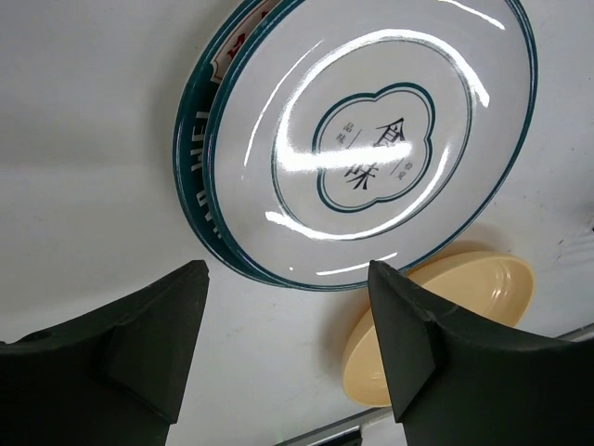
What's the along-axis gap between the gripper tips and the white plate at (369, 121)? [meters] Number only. 0.073
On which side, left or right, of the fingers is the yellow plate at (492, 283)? right
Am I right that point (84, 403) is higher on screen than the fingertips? nope
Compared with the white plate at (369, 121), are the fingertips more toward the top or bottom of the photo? bottom
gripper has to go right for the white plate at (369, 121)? yep
